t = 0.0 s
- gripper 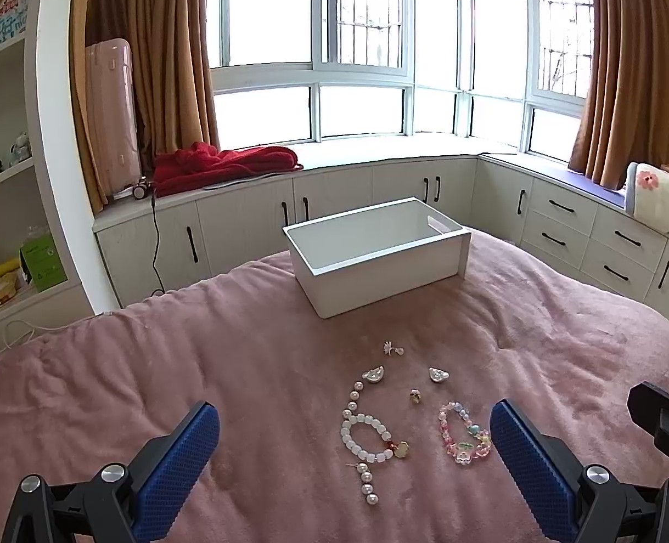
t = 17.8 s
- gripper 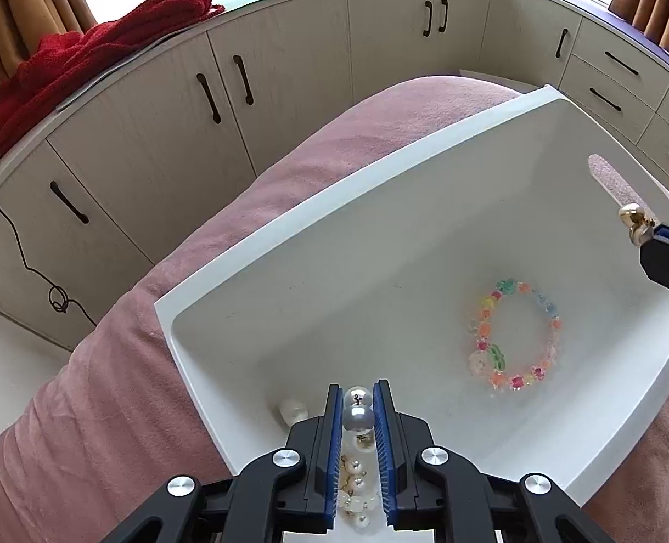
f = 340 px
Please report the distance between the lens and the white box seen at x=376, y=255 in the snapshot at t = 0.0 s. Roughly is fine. I'd say 51cm.
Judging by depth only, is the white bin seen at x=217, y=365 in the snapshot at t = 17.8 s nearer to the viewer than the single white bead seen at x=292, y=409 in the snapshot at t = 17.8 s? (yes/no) yes
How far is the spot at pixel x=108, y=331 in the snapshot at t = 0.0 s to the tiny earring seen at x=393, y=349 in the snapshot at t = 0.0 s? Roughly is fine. Around 52cm.
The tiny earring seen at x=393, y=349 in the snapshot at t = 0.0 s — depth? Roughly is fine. Maybe 47cm.
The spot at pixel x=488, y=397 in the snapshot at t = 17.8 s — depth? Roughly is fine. Close to 19cm.
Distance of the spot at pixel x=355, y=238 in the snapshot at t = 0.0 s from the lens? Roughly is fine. Depth: 68cm.
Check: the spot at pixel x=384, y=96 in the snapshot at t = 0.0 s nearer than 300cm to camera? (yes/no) yes
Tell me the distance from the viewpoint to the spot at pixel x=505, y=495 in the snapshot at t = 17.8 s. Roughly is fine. That's 6cm.
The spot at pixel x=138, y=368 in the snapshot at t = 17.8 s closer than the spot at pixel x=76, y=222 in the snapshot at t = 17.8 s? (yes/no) yes
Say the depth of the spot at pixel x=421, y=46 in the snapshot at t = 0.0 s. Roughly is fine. The spot at pixel x=421, y=46 in the snapshot at t = 0.0 s sits about 186cm away.
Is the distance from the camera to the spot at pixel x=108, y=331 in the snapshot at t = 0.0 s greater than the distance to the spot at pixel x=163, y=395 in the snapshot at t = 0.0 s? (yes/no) yes
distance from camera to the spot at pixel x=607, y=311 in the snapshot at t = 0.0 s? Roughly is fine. Roughly 44cm from the viewpoint.
